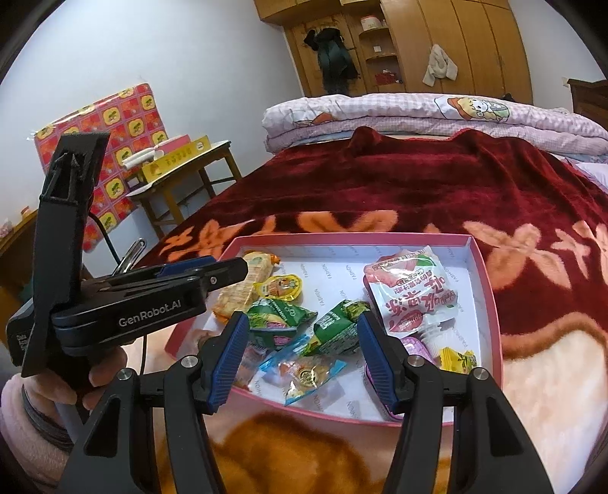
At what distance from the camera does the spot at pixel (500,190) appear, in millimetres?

303 mm

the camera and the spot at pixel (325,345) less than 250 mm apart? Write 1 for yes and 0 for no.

1

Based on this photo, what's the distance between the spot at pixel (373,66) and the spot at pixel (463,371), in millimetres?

3248 mm

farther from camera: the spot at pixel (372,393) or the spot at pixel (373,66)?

The spot at pixel (373,66)

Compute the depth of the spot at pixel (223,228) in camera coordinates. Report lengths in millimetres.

405 mm

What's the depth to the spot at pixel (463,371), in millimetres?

114 mm

